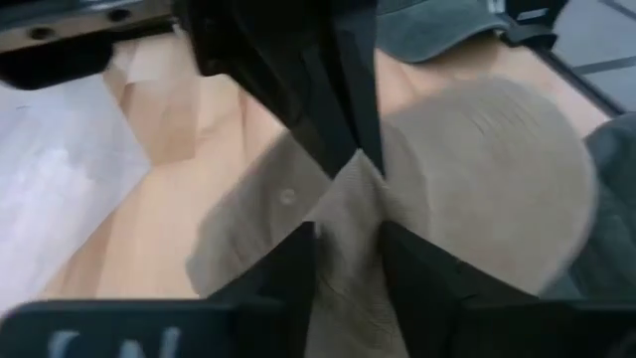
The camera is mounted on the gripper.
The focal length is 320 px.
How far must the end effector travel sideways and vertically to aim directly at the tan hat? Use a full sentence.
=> In the plane at right angles to the fingers, the tool must move to align with the tan hat by 5.9 cm right and 0.8 cm up.
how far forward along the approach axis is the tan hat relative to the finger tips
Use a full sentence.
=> Along the tool axis, the tan hat sits beyond the tool tip by 2.8 cm.
